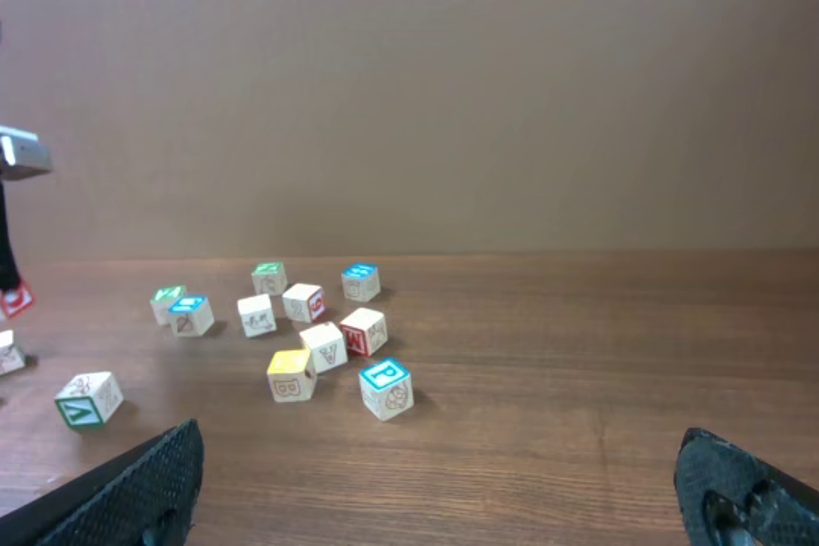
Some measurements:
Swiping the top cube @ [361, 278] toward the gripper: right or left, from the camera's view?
right
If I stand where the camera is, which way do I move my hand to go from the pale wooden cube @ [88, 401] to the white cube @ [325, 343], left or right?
right
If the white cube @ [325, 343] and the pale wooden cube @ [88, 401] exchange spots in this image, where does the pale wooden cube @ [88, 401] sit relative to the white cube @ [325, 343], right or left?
right
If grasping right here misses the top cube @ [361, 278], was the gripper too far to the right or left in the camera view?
right
